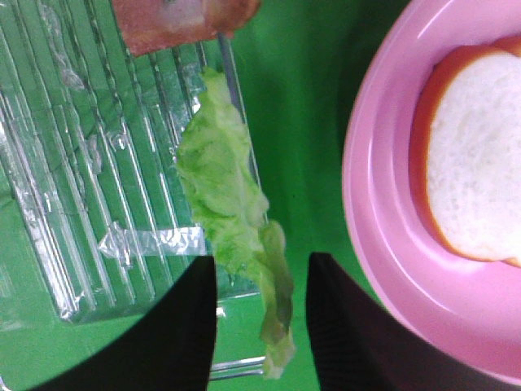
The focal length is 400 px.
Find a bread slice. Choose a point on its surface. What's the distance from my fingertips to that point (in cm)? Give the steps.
Where the fingertips would meet: at (258, 283), depth ~ 12.1 cm
Bread slice: at (466, 136), depth ~ 16.7 cm
Ahead = object depth - fingertip depth = 16.7 - 12.1 = 4.6 cm
Right of the fingertips ~ 8.5 cm
Down from the fingertips ~ -4.9 cm
Distance = sqrt(ahead**2 + right**2 + down**2) = sqrt(4.6**2 + 8.5**2 + (-4.9)**2) = 10.8 cm
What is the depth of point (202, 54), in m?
0.184
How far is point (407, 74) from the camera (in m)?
0.176
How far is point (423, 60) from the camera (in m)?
0.175
